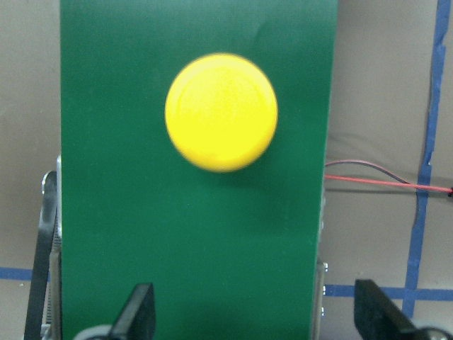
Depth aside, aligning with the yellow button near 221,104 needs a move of 1 centimetre to the left and 9 centimetres up.
